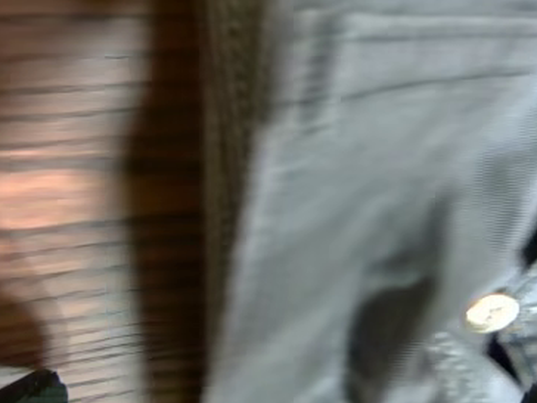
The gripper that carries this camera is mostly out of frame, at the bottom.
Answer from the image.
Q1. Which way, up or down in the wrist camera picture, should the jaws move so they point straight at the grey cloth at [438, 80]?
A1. Up.

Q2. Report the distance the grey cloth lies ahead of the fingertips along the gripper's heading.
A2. 3.5 cm.

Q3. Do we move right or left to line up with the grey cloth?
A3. Right.

